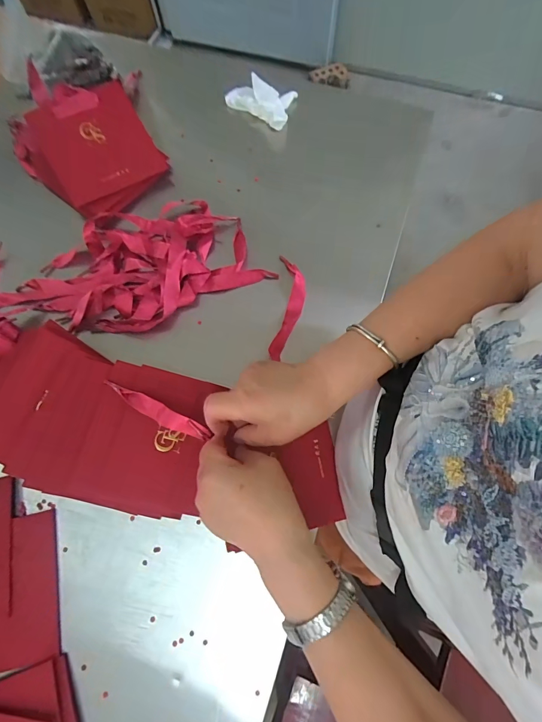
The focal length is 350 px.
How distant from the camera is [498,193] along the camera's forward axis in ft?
4.823

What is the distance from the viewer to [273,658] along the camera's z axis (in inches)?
13.99

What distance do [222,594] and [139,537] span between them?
109mm

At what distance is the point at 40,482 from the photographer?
35.6cm

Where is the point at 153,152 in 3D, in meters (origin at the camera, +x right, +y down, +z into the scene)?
(-0.172, -0.304, 0.517)

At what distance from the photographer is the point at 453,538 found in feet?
0.684

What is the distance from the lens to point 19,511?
1.293 ft

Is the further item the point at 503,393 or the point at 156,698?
the point at 156,698

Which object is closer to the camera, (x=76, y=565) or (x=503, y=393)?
(x=503, y=393)

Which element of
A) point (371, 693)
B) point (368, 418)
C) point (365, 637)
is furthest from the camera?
point (368, 418)

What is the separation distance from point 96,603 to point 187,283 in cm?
37.2

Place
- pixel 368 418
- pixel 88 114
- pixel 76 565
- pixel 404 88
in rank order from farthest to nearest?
pixel 404 88 → pixel 88 114 → pixel 76 565 → pixel 368 418

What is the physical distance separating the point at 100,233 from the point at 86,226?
0.019 metres

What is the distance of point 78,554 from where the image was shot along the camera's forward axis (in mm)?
383

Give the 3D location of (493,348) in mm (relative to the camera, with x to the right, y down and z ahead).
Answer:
(130, -7, 208)

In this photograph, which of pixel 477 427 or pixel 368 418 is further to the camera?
pixel 368 418

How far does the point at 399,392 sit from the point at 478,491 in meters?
0.116

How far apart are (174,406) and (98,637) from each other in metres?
0.244

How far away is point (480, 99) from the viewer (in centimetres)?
167.1

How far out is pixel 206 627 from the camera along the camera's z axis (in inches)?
14.33

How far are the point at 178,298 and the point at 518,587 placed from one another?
418mm

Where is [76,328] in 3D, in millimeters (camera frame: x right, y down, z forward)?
(-251, -42, 458)

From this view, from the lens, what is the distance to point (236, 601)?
0.372m
